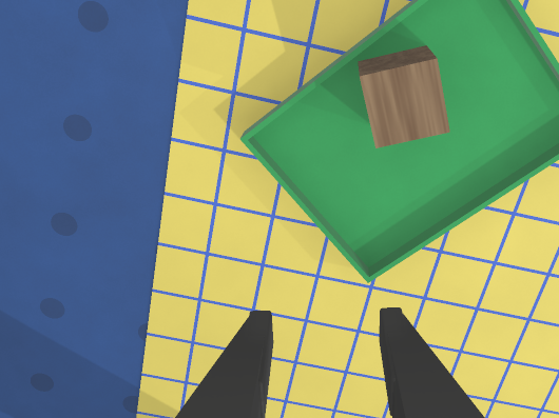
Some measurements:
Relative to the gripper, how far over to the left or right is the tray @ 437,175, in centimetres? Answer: Right: 6 cm
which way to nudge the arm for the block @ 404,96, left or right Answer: Right
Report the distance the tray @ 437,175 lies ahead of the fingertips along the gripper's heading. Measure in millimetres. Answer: 133 mm
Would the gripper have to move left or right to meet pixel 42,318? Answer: Left
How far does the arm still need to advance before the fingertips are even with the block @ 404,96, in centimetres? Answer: 10 cm
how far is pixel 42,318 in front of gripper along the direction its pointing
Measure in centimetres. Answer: 15 cm
